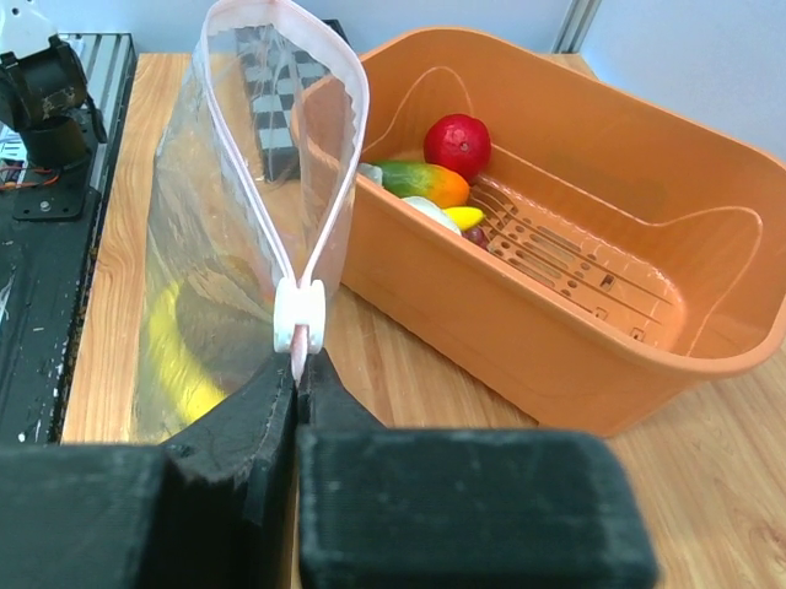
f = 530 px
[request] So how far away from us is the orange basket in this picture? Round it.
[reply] 0.52 m.
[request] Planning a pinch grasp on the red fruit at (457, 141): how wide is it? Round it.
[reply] 0.07 m.
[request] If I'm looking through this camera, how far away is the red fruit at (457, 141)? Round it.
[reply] 0.55 m.
